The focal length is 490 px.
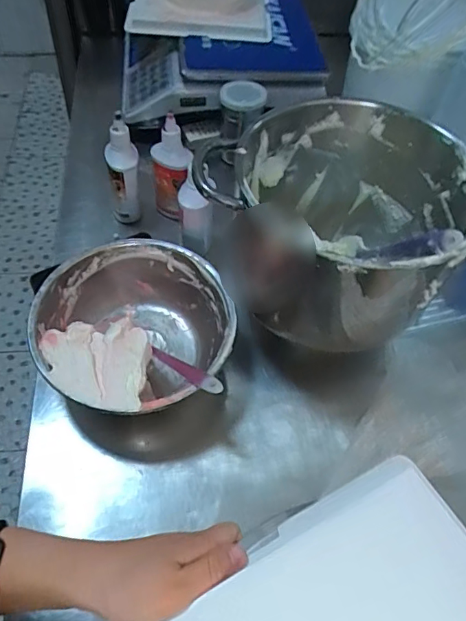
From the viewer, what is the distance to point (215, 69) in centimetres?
75.1

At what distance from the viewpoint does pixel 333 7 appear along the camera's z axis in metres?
0.995

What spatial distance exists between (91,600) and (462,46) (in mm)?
724

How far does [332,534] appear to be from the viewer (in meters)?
0.335

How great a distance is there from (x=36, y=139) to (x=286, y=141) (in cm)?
170.8

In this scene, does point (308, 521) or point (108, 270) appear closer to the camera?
point (308, 521)

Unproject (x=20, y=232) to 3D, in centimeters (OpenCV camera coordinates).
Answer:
(-73.6, -27.0, 163.9)

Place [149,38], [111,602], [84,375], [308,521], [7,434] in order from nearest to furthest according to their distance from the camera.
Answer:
[111,602] → [308,521] → [84,375] → [149,38] → [7,434]

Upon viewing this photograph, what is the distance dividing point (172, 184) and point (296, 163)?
17.1 cm

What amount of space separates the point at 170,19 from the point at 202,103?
14.1 cm

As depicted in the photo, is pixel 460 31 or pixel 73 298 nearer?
pixel 73 298

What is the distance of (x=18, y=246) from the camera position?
63.18 inches

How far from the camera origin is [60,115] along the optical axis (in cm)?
197.5

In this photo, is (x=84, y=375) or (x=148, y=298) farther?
(x=148, y=298)

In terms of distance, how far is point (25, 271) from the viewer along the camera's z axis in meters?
1.551

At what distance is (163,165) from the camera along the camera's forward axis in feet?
2.037

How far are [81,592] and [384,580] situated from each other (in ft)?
0.640

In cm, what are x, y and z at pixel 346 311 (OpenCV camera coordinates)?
(10.5, 0.1, 45.8)

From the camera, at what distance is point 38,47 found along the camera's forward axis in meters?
1.973

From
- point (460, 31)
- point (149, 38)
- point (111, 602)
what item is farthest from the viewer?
point (149, 38)

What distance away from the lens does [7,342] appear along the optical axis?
1.394 metres

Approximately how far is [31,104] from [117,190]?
1641 mm

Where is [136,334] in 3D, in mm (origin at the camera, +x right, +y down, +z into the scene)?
(-99, 24, 492)
